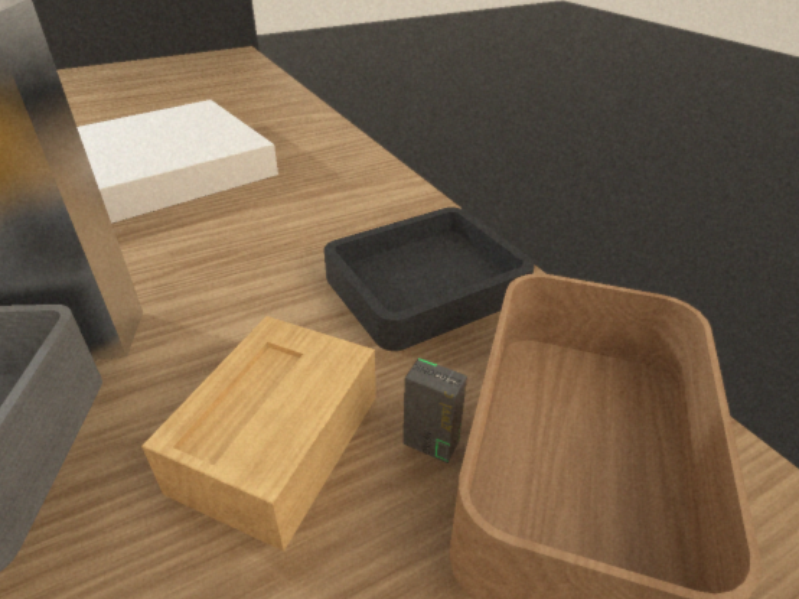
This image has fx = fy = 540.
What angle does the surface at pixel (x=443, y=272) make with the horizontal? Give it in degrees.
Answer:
0
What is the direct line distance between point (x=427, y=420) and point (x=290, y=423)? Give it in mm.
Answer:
69
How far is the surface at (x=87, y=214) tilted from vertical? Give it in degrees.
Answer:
0
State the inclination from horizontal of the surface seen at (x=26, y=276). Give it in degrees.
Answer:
90
